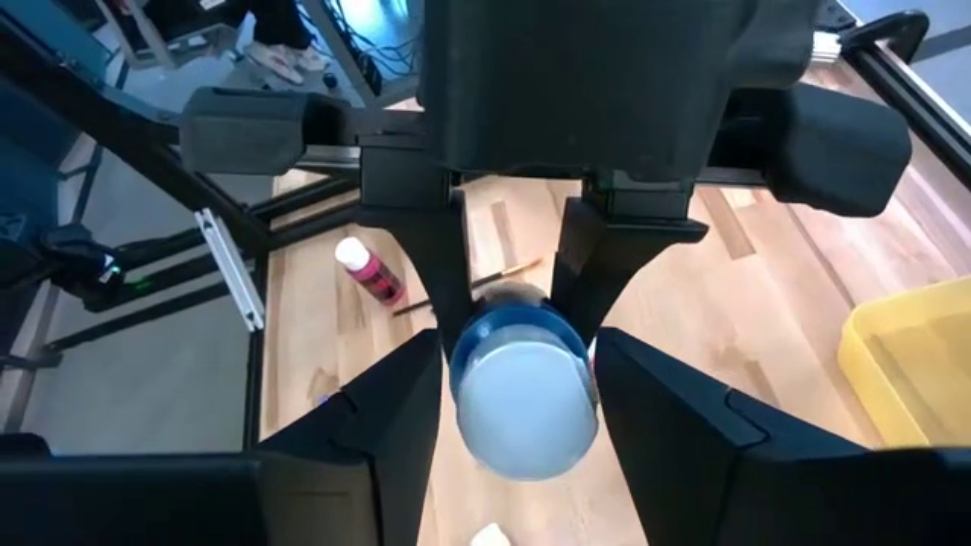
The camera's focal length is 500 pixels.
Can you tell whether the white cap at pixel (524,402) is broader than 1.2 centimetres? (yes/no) yes
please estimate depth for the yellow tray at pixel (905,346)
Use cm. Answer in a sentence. The yellow tray at pixel (905,346) is at a depth of 39 centimetres.
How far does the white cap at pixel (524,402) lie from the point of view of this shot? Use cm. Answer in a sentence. The range from the camera to the white cap at pixel (524,402) is 9 centimetres.
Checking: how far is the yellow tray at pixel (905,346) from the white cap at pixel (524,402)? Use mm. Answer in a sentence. The Euclidean distance from the yellow tray at pixel (905,346) to the white cap at pixel (524,402) measures 448 millimetres.
